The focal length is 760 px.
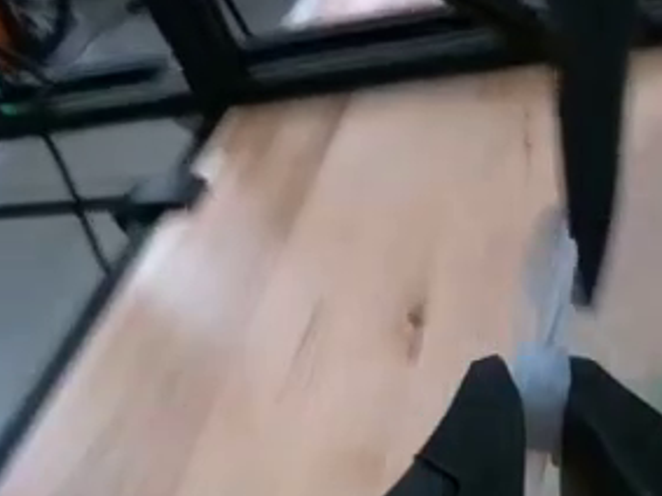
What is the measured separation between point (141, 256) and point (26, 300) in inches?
62.21

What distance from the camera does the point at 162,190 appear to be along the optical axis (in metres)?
0.489

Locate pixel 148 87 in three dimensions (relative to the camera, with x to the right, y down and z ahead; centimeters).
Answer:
(-12.7, -11.5, 57.7)

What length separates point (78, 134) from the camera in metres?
0.627

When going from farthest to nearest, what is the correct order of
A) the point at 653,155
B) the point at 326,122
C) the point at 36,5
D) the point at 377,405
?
the point at 36,5
the point at 326,122
the point at 653,155
the point at 377,405

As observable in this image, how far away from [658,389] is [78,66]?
1.780 feet

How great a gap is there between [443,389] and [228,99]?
0.315 meters

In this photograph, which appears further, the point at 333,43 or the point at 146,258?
the point at 333,43

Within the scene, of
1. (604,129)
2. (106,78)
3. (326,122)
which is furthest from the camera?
(106,78)

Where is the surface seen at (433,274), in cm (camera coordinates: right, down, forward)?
(5.0, 1.3, 35.8)

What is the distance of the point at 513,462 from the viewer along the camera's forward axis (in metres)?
0.070

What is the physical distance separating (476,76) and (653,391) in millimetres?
273

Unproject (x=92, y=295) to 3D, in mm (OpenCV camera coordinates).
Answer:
(-128, 27, 443)

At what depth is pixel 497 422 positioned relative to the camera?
0.079 meters

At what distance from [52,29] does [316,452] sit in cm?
300.5

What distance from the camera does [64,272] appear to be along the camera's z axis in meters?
1.955

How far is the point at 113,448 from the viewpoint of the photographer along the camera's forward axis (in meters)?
0.349

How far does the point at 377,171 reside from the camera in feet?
1.439

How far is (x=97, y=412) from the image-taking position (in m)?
0.371

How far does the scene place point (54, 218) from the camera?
2.170 metres

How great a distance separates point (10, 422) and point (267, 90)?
268 mm

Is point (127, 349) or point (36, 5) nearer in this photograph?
point (127, 349)

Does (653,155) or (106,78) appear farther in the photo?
(106,78)
